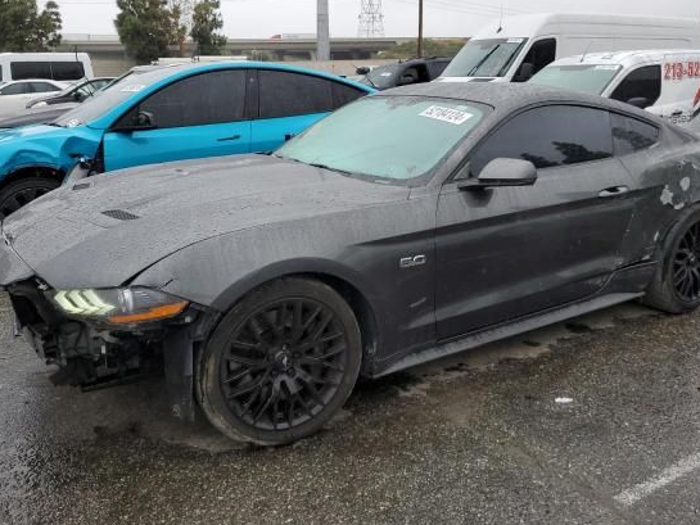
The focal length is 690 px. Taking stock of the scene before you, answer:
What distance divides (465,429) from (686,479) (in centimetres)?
90

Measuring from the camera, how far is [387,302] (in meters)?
3.02

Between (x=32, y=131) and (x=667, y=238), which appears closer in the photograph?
(x=667, y=238)

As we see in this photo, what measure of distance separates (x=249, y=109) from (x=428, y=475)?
405 cm

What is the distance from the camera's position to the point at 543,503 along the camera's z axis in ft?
8.28

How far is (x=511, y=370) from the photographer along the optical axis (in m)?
3.66

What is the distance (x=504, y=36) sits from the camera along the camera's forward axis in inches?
473

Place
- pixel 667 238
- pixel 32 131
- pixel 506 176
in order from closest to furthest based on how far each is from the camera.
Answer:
pixel 506 176, pixel 667 238, pixel 32 131

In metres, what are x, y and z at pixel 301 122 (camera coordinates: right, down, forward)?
(-0.43, -1.23, 6.09)

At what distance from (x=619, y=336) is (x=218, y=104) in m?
3.68

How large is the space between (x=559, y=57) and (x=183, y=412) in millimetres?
10841

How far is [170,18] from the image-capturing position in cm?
4804

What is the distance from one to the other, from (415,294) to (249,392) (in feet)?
2.80

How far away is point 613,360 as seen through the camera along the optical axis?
12.4 feet

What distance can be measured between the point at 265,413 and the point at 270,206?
0.87 metres

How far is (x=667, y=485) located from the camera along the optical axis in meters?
2.62

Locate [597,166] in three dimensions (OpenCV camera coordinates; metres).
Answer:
(1.38, -0.53, 3.80)

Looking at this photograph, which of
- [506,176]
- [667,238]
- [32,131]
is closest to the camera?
[506,176]

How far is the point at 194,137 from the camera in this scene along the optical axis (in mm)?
5655

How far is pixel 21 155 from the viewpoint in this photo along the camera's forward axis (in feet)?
17.4

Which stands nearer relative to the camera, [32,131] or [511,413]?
[511,413]

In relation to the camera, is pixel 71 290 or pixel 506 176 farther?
pixel 506 176

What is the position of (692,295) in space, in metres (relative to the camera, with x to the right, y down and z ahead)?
(2.20, 0.21, 4.39)
